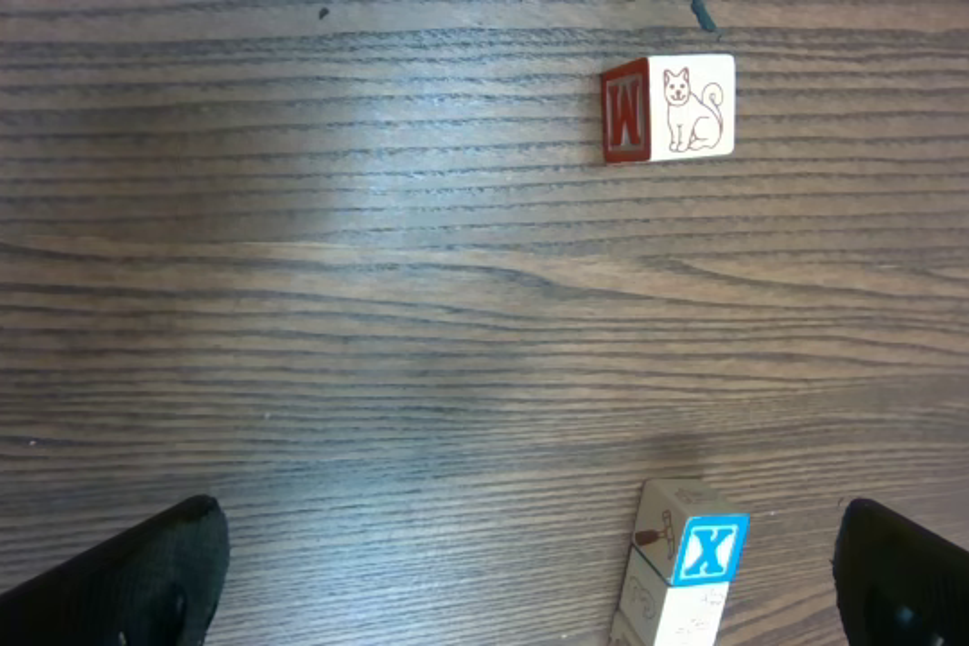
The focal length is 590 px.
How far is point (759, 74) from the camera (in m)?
0.21
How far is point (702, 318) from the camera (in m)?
0.23
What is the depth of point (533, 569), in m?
0.23
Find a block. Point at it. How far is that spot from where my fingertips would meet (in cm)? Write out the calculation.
Where the fingertips would meet: at (518, 531), depth ≈ 9.5 cm
Block: at (666, 92), depth ≈ 17.0 cm
Forward = object depth − fingertip depth = 17.0 − 9.5 = 7.5 cm
Right of the fingertips ≈ 4.3 cm
Down from the fingertips ≈ -10.2 cm
Straight-line distance = √(forward² + right² + down²) = √(7.5² + 4.3² + (-10.2)²) = 13.4 cm
